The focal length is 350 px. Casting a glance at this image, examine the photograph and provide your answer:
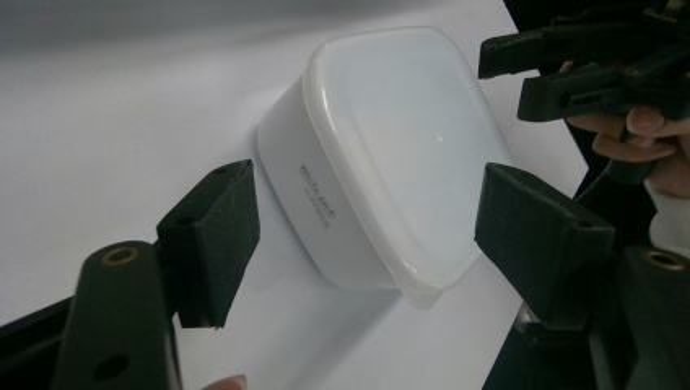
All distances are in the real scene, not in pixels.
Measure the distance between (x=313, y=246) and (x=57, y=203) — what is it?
101 mm

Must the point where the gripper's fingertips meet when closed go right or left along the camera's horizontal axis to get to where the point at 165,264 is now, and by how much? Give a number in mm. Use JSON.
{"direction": "left", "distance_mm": 48}

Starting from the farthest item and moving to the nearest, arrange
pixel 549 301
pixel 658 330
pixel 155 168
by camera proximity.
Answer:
pixel 155 168, pixel 549 301, pixel 658 330

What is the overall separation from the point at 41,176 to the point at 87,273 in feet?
0.278

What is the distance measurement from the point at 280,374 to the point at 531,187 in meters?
0.130

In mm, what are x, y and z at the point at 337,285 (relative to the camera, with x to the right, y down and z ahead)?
(-4, 44, 175)

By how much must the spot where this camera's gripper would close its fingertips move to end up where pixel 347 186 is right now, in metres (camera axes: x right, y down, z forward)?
(-0.009, -0.005, 0.020)

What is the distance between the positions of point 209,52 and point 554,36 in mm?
209

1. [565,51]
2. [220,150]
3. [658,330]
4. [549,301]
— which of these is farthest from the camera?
[565,51]

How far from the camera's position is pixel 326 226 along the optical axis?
0.156m

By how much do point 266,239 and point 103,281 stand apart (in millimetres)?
106

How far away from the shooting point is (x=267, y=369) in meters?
0.153

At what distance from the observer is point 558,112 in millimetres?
183

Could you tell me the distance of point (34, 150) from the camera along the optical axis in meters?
0.124

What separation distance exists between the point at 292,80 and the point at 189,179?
89mm

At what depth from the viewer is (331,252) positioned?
163mm

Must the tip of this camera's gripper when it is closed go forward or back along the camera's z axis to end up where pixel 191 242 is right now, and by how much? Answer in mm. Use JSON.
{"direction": "back", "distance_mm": 40}

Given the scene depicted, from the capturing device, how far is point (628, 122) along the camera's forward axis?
0.659 feet

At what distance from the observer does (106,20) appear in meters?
0.151

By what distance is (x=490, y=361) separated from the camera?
9.87 inches

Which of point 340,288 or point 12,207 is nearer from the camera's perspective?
point 12,207

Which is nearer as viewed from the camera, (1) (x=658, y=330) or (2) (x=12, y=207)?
(1) (x=658, y=330)

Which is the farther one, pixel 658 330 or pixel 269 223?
pixel 269 223

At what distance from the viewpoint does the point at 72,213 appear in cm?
12.6

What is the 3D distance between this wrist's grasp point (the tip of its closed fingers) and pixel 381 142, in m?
0.038

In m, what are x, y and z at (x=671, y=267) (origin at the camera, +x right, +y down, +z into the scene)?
(0.062, 0.014, 0.067)

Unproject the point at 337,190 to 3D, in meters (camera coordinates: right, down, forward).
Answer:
(-0.003, -0.002, 0.140)
